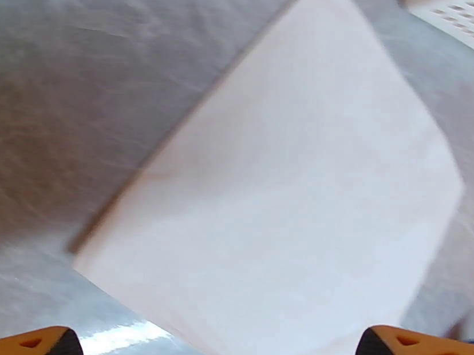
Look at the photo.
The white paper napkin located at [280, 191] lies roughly 104 mm from the fingertips.
